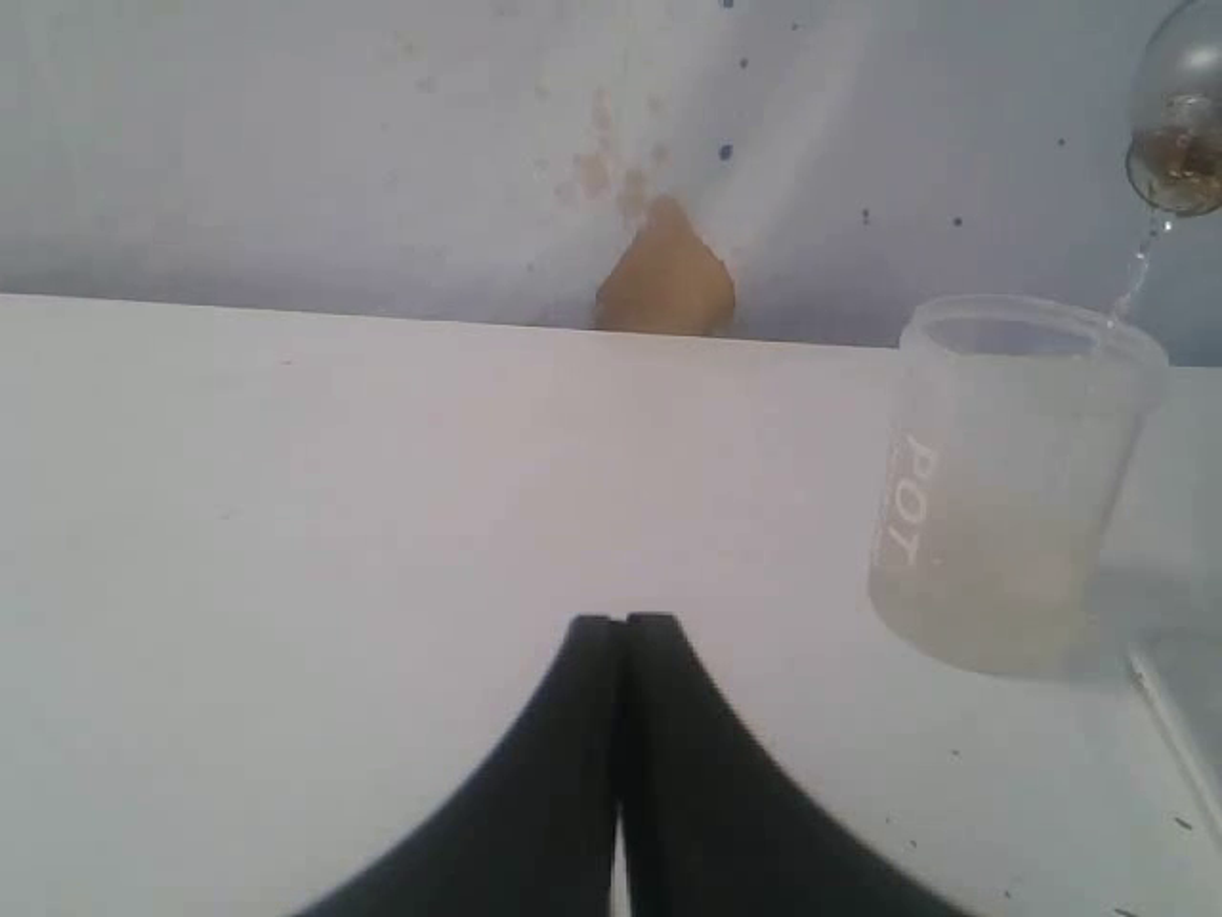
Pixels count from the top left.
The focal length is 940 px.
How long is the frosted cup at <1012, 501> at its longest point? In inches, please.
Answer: 6.0
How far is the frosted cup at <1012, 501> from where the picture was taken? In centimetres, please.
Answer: 35.7
